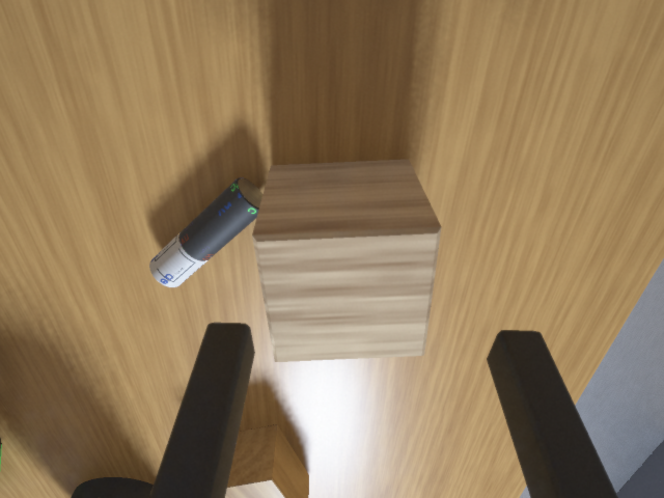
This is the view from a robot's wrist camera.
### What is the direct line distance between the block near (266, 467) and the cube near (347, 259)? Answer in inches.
About 6.1 inches, straight-line.

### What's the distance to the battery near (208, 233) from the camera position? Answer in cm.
It's 13.8 centimeters away.

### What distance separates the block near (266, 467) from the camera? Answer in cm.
That's 20.7 centimeters.

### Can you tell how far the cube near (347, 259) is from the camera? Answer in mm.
Maybe 104 millimeters.

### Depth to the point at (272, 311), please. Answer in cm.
It's roughly 11.4 centimeters from the lens.

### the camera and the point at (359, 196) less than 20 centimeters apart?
yes

